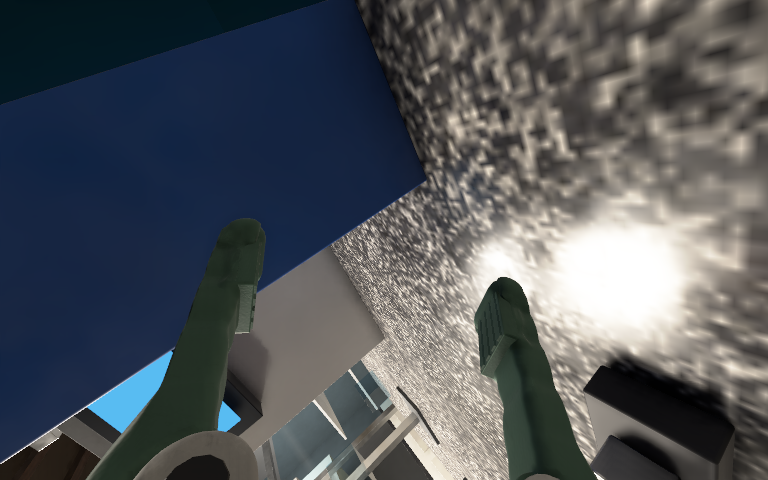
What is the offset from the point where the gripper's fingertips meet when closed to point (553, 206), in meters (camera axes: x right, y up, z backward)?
(0.095, 0.034, -0.023)

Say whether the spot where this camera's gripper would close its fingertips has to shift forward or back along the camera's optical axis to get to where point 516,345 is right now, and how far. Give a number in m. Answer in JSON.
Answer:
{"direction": "back", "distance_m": 0.034}

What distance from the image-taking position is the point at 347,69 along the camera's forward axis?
0.19m

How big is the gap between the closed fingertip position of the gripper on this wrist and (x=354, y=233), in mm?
361

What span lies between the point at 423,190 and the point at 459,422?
2.195ft

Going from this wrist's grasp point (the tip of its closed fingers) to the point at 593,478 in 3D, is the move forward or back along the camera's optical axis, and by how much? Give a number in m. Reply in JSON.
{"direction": "back", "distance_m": 0.071}

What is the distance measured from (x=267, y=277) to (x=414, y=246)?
0.595 ft

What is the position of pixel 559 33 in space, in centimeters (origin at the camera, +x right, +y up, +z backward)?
(6.8, 8.0, -11.2)

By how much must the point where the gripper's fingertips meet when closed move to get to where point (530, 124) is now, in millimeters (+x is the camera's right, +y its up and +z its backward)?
(74, 73, -7)

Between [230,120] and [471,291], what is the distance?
240 millimetres

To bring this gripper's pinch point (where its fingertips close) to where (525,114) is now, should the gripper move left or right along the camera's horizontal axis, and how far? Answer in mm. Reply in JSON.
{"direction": "right", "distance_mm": 71}

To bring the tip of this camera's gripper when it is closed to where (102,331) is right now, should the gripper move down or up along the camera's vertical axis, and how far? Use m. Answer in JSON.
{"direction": "down", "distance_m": 0.031}

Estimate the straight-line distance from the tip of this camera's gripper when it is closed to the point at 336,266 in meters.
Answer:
0.62

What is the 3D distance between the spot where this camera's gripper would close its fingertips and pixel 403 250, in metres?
0.23

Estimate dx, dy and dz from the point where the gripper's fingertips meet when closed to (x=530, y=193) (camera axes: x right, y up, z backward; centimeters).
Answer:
(8.6, 4.3, -3.0)

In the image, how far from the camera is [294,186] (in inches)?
7.28

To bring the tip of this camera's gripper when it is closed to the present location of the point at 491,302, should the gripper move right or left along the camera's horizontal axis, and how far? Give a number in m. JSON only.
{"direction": "right", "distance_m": 0.050}

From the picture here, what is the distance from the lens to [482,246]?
0.748 ft

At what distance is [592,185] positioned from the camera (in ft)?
0.44

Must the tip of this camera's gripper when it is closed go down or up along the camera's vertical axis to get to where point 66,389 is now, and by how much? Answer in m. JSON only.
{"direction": "down", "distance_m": 0.059}
